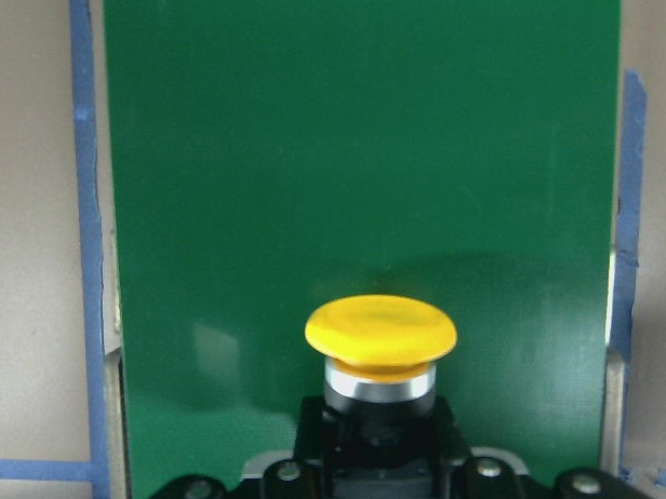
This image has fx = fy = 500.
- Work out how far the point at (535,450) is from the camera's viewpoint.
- 140 millimetres
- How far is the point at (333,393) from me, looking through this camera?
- 137 millimetres
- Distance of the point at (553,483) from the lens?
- 129 millimetres
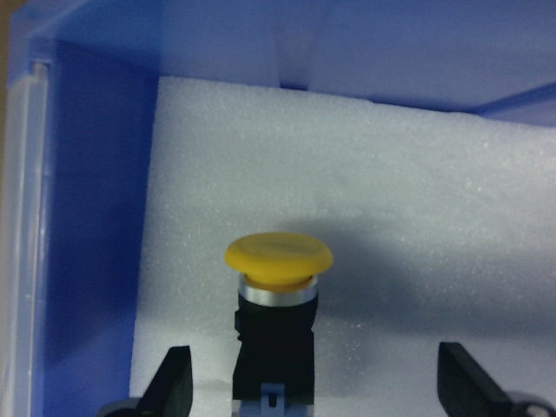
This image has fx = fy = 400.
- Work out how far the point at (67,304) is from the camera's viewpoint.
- 140 millimetres
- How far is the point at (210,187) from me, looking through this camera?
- 173 millimetres
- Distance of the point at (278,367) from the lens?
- 139 millimetres
